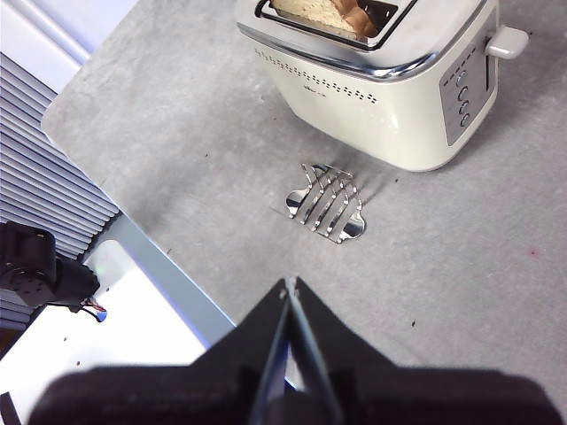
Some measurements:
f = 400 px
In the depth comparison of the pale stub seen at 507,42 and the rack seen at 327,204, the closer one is the pale stub.
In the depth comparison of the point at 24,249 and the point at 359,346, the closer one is the point at 359,346.
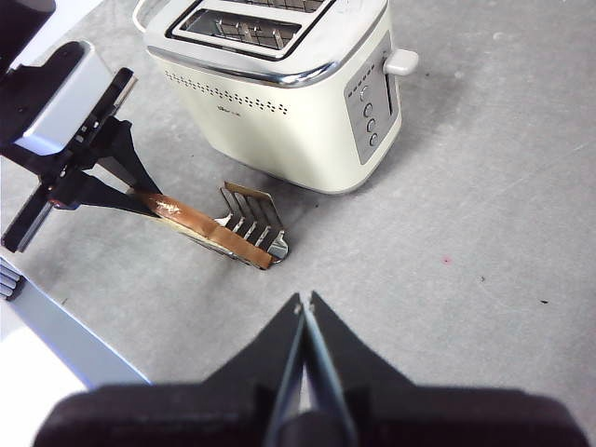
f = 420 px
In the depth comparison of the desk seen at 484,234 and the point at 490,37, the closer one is the desk seen at 484,234.
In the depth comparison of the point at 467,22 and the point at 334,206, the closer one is the point at 334,206.
